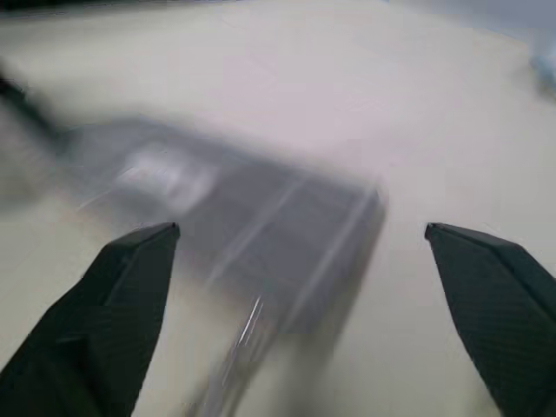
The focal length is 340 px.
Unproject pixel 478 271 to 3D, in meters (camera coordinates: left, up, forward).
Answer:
(-0.047, -0.014, 0.078)

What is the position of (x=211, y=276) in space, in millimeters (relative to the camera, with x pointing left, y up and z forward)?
(30, -33, 164)

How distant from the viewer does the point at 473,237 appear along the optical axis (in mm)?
82

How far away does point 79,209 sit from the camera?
0.21 meters

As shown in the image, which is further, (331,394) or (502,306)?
(331,394)

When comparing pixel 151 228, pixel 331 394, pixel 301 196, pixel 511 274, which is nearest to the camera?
pixel 511 274

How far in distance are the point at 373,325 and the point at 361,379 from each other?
24 millimetres

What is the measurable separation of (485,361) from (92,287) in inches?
3.28

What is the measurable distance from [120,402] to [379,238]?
152mm

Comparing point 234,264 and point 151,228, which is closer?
point 151,228

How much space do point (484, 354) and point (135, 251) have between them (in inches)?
3.13

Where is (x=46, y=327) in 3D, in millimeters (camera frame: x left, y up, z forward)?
(39, -20, 58)

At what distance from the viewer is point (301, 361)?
14.2 cm

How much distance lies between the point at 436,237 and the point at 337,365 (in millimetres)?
74

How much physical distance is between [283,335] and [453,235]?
8.7 centimetres

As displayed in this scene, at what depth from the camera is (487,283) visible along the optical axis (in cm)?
7.4

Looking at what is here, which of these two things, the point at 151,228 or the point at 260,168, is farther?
the point at 260,168

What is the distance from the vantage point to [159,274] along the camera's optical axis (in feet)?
0.28

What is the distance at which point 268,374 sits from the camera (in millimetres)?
138

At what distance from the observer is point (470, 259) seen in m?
0.08

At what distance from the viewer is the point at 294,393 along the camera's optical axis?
13.4cm

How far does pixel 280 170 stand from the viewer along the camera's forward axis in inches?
9.24

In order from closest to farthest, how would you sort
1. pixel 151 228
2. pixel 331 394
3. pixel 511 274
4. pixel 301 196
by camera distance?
pixel 511 274 < pixel 151 228 < pixel 331 394 < pixel 301 196
